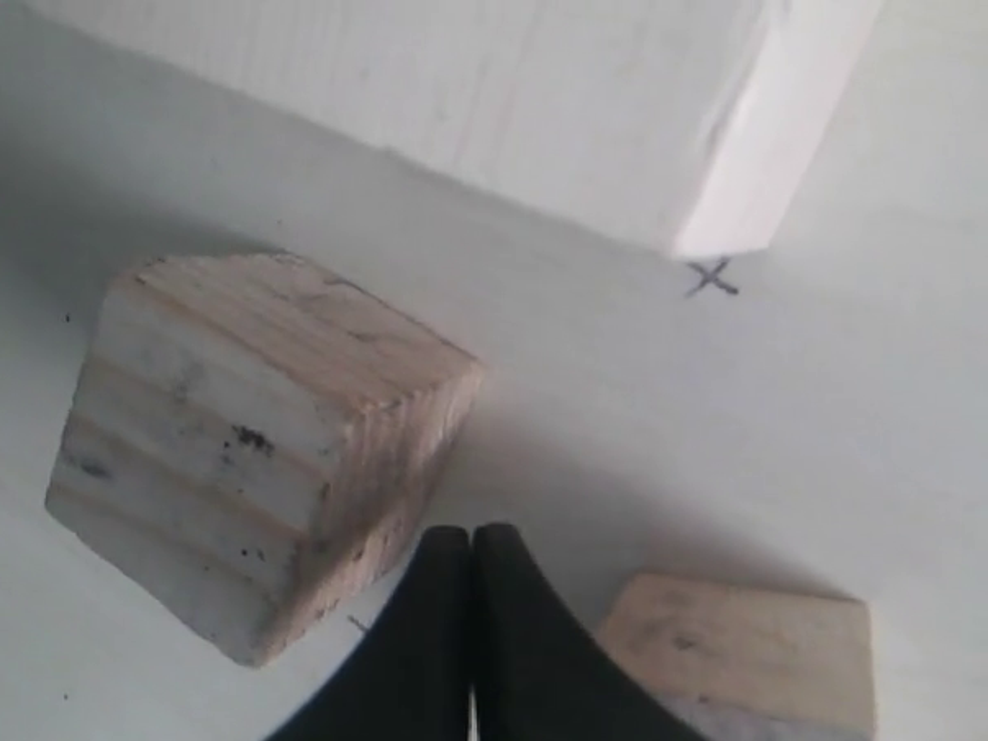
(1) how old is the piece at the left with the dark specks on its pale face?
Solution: Can't tell its age from a photo.
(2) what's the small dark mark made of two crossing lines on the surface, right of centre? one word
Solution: Cross
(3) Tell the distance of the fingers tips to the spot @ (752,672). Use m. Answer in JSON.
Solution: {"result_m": 0.041}
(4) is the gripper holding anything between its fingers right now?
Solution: No, there's nothing held between the fingers.
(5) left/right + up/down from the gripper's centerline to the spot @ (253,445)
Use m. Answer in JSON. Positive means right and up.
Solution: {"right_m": -0.033, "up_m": 0.018}
